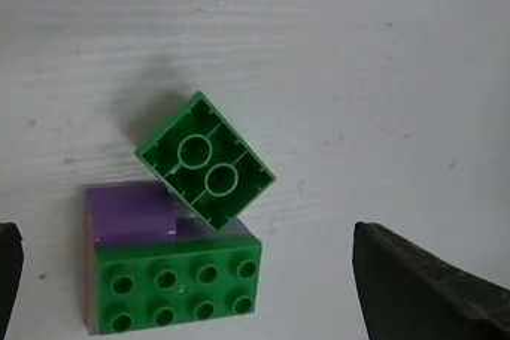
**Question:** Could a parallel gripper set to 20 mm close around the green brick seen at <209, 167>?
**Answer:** No

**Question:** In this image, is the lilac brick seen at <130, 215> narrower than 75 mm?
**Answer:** Yes

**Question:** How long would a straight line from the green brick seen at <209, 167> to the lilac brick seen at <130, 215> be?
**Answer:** Roughly 35 mm in a straight line.

